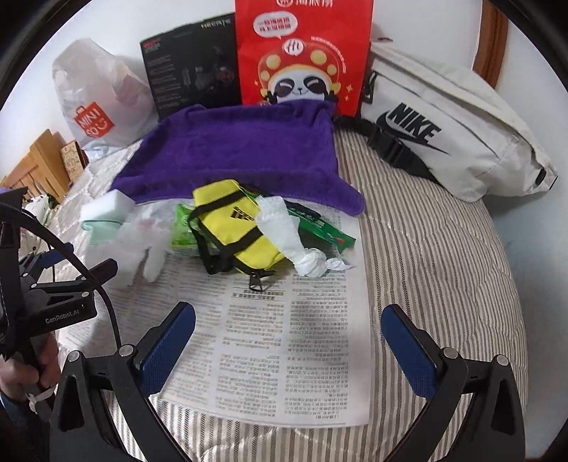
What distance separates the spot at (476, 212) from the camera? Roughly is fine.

27 centimeters

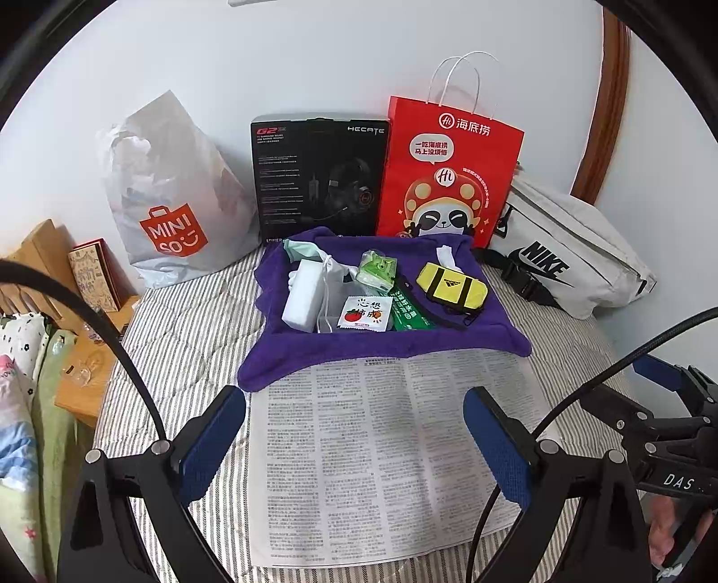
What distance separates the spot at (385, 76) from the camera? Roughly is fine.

33 centimeters

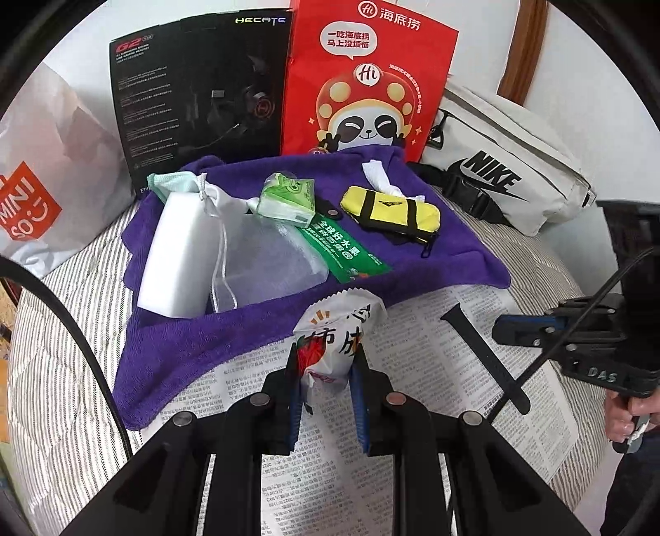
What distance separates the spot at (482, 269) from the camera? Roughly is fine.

23 centimeters

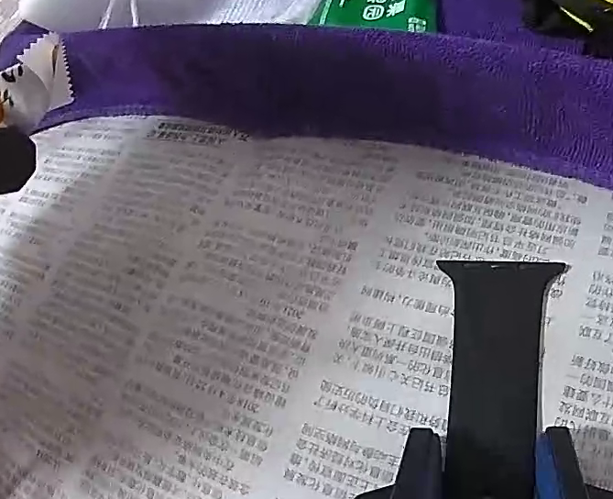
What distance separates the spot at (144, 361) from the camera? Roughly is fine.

16 centimeters

